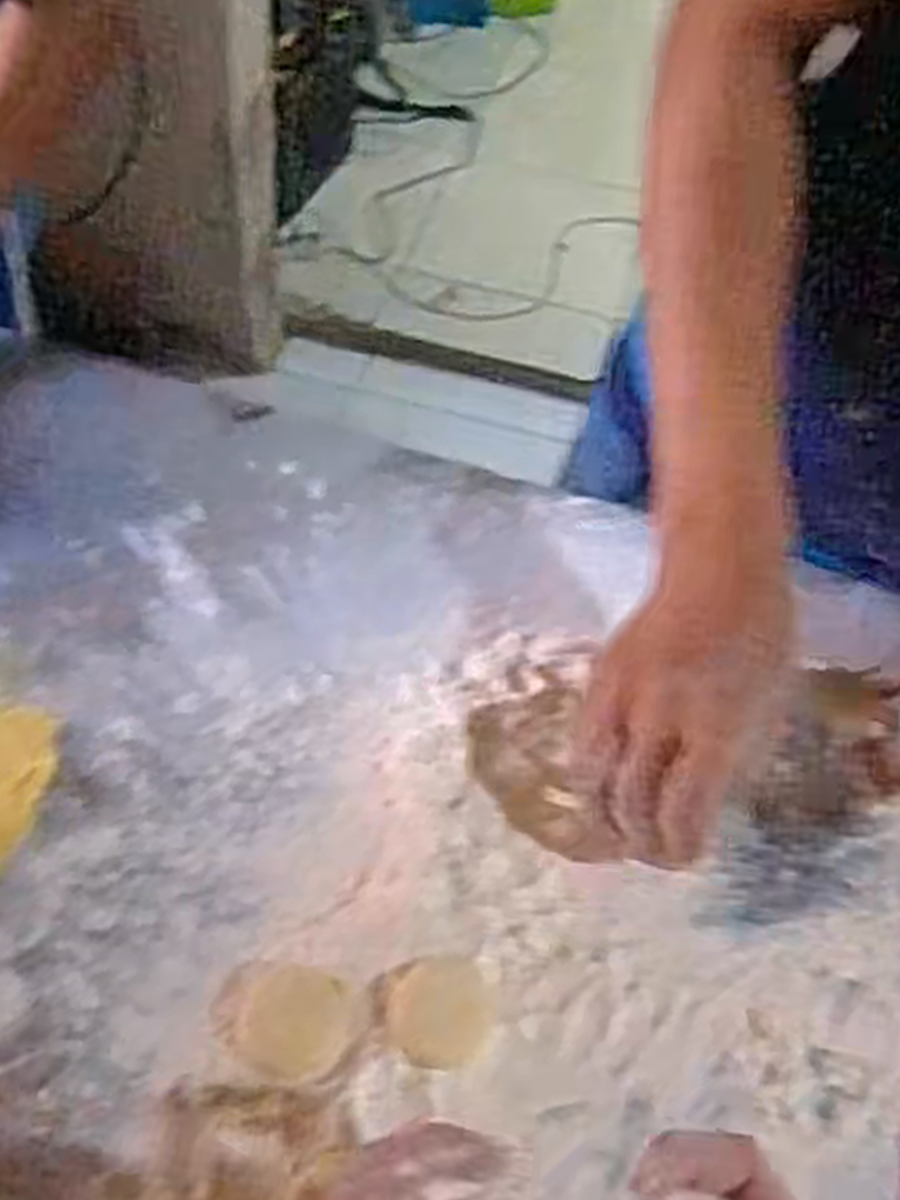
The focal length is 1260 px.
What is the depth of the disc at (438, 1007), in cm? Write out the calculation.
Endpoints: (440, 957), (440, 1071)
Real span ~ 5.0 cm
Span in the image = 1071 - 957 = 114 px
Depth = focal length * real span / span in the image = 1260 * 5.0 / 114 = 55.3 cm
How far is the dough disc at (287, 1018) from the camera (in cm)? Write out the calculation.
Endpoints: (232, 1027), (360, 1027)
Real span ~ 5.6 cm
Span in the image = 360 - 232 = 128 px
Depth = focal length * real span / span in the image = 1260 * 5.6 / 128 = 55.1 cm
